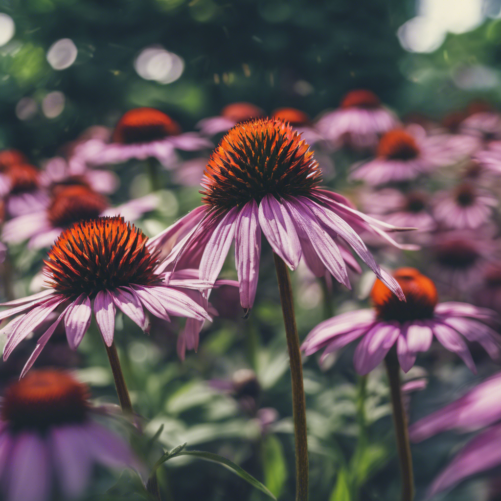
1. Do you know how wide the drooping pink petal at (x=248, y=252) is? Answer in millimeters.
7 millimeters or so.
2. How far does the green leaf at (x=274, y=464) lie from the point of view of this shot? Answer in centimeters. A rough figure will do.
29 centimeters or so.
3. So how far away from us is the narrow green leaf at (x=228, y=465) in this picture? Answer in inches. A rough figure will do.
It's 7 inches away.
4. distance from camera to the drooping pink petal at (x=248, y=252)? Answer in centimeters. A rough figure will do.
I'd say 18 centimeters.
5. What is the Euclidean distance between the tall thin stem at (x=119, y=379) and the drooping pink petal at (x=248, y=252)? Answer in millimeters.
Just about 53 millimeters.
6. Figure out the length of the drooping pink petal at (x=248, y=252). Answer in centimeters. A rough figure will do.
That's around 3 centimeters.
